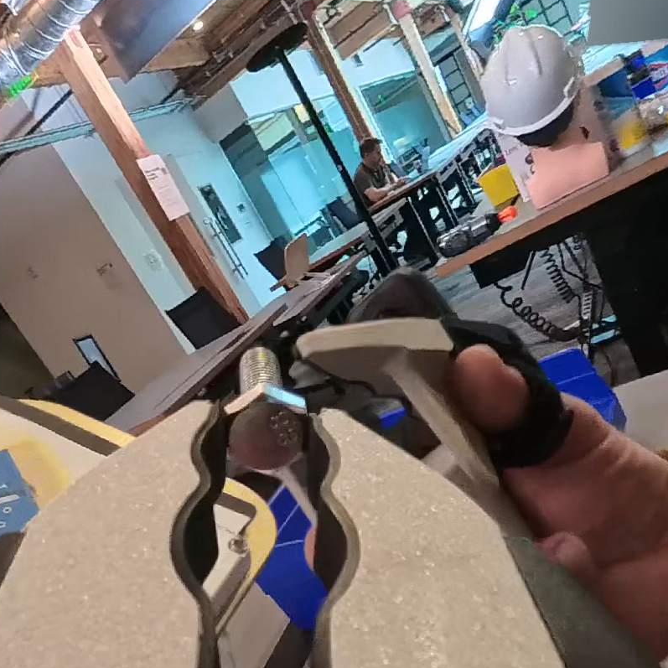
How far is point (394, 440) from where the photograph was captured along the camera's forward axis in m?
0.277

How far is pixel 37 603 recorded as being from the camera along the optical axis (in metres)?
0.074

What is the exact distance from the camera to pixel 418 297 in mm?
331

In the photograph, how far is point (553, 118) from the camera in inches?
65.86

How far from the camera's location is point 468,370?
217mm

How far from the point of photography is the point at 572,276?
11.539ft

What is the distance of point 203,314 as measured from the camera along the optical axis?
4319 mm
